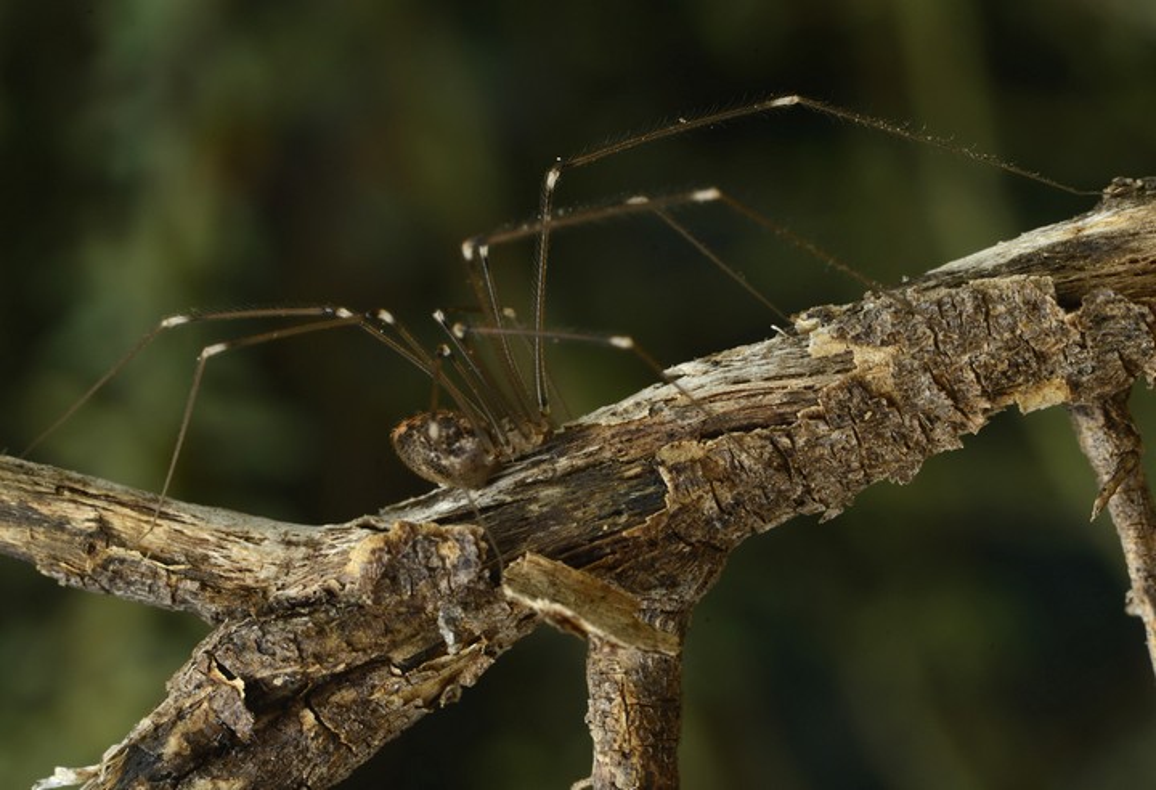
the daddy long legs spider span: 4.5 centimetres
